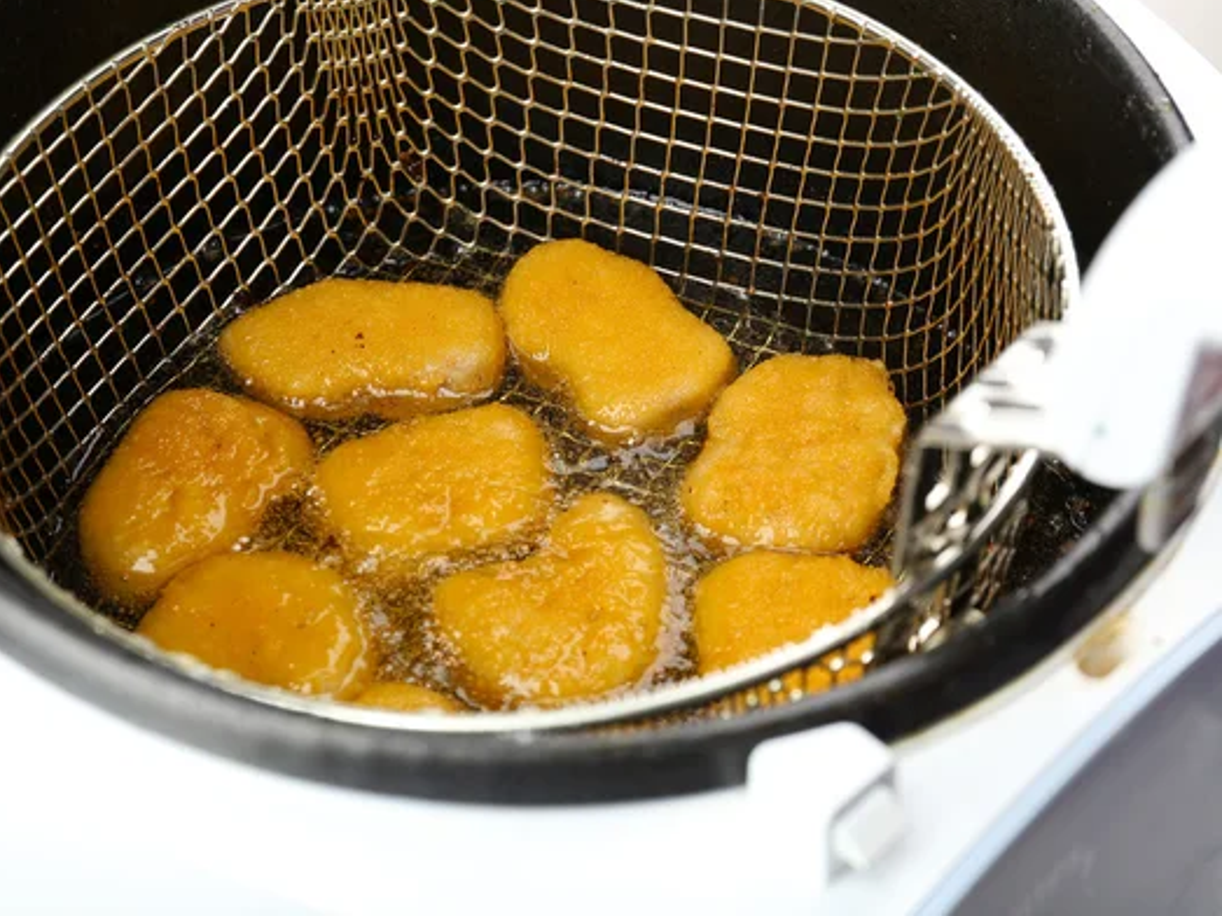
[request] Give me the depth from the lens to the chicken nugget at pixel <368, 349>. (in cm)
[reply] 46.1 cm.
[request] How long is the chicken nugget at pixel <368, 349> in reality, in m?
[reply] 0.053 m.
